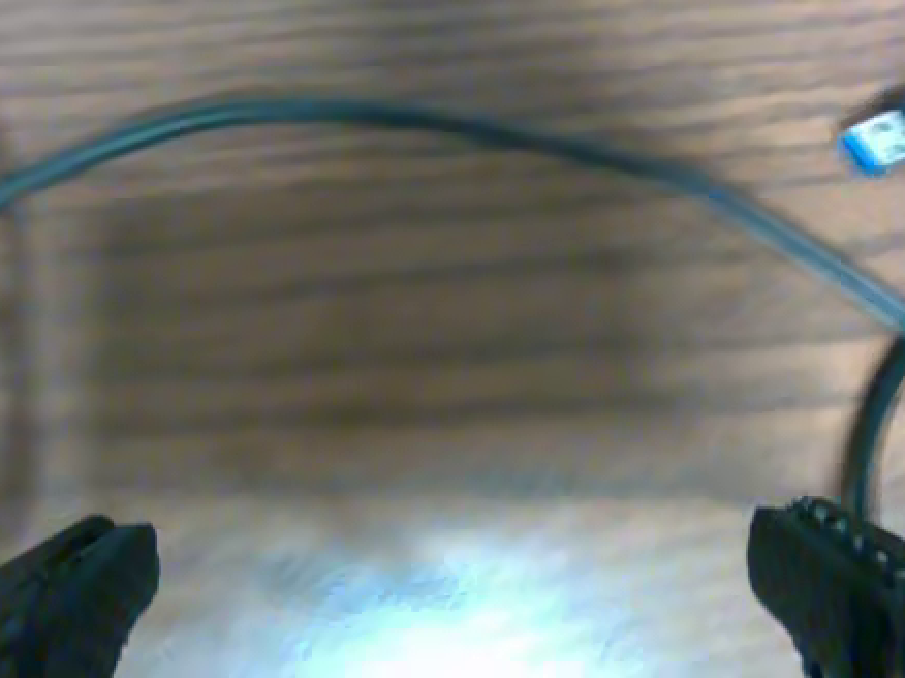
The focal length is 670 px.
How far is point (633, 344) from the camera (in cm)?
13.8
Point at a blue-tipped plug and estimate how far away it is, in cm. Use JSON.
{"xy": [901, 135], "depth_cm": 14.4}
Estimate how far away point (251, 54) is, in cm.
13.4
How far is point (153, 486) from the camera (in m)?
0.125
